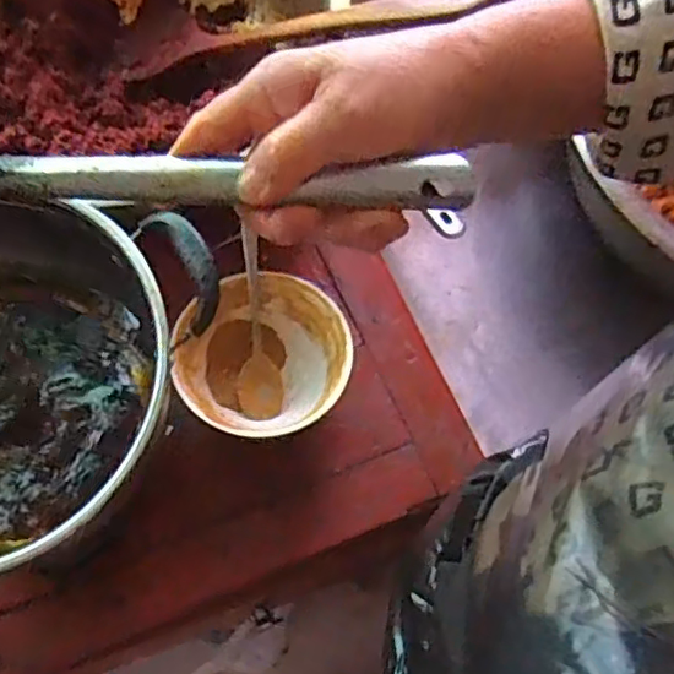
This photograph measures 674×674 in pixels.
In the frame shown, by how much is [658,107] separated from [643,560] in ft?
0.732

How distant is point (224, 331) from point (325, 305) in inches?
3.67

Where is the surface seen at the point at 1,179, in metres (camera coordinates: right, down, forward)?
(-0.172, -0.078, 0.371)

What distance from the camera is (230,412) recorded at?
22.49 inches

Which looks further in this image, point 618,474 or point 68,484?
point 68,484

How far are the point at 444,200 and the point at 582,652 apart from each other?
0.607 ft

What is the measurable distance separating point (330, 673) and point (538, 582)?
45.12 inches

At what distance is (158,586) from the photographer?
0.539 m

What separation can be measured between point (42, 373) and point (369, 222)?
0.925 ft

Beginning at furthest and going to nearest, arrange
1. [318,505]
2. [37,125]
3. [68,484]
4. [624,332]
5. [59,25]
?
1. [624,332]
2. [59,25]
3. [37,125]
4. [318,505]
5. [68,484]

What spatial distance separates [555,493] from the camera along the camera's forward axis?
0.267 m

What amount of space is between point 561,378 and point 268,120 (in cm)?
62.6

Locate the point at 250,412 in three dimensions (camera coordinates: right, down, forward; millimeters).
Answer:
(-71, 63, 576)

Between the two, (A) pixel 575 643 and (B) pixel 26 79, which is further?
(B) pixel 26 79

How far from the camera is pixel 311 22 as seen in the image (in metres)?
0.609

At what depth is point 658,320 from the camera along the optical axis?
89.9 cm

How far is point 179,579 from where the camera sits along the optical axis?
0.542 metres

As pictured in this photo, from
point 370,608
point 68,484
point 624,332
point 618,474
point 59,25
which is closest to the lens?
point 618,474

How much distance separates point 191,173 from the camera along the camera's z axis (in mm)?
337

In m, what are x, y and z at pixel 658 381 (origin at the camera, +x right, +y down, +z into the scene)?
(0.106, 0.017, 0.249)

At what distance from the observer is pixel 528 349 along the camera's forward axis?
88.7 centimetres

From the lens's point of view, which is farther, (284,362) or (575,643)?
(284,362)

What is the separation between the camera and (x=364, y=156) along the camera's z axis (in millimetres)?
314
